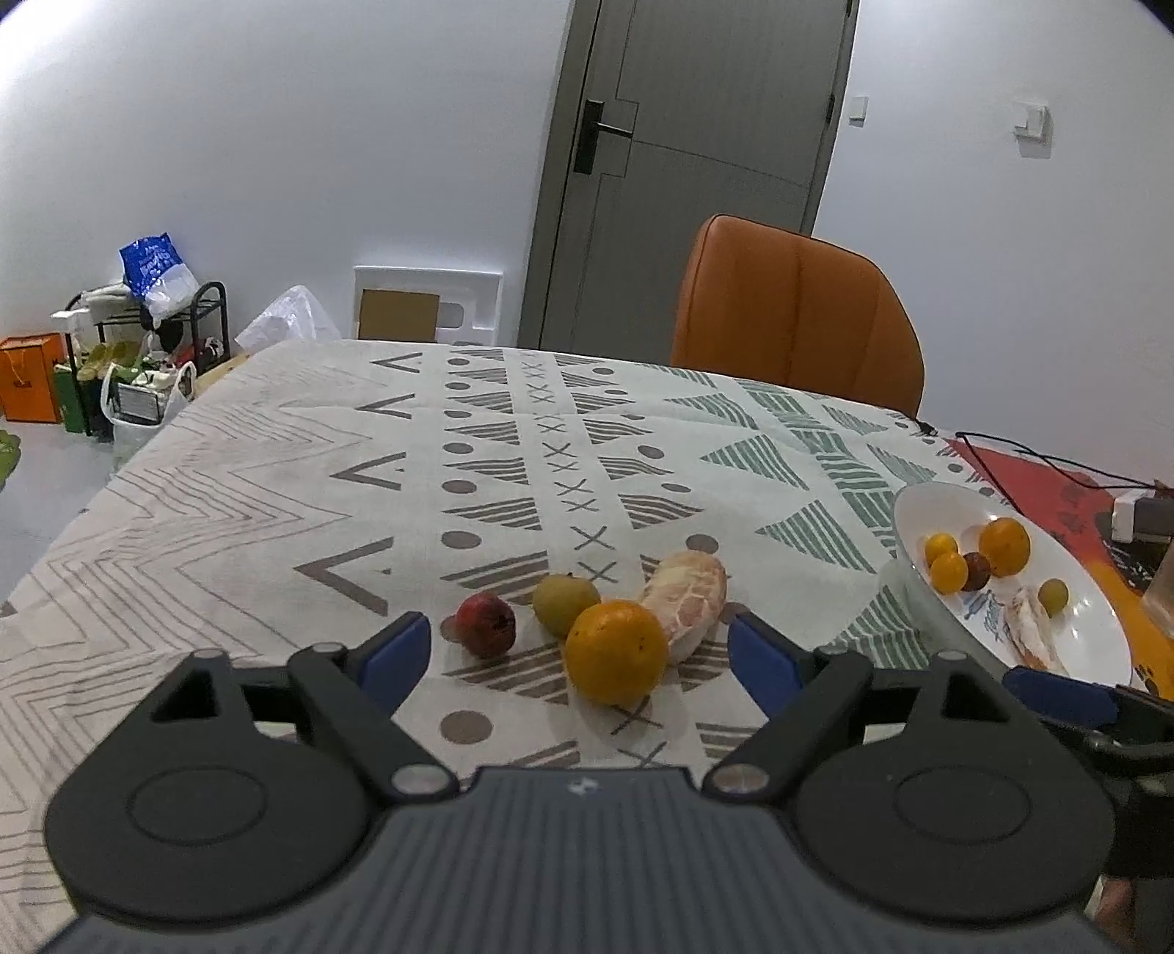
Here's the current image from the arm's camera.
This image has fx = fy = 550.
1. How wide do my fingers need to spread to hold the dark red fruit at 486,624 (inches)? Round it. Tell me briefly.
Just about 1 inch.
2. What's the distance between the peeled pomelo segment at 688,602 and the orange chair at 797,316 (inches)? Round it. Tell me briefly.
approx 27 inches
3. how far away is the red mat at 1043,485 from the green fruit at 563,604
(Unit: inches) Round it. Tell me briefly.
Straight line: 26 inches.
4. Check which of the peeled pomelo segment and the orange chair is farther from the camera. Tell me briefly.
the orange chair
